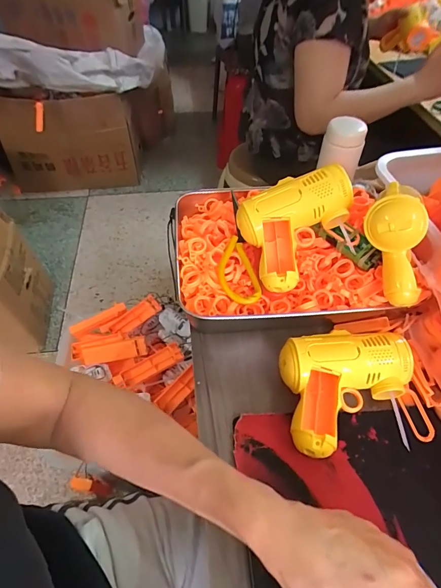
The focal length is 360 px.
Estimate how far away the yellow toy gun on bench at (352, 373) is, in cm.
37.9
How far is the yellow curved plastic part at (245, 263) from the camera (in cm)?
44.1
